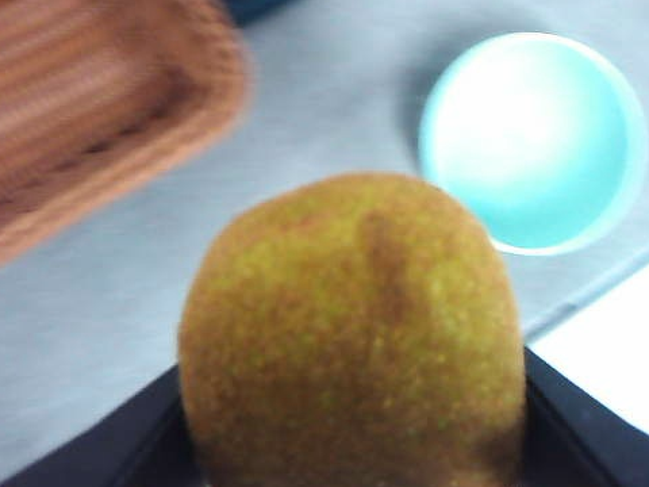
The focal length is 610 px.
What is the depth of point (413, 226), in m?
0.085
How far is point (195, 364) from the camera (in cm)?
8.6
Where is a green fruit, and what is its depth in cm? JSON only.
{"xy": [353, 382], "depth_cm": 7.8}
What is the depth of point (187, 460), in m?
0.097
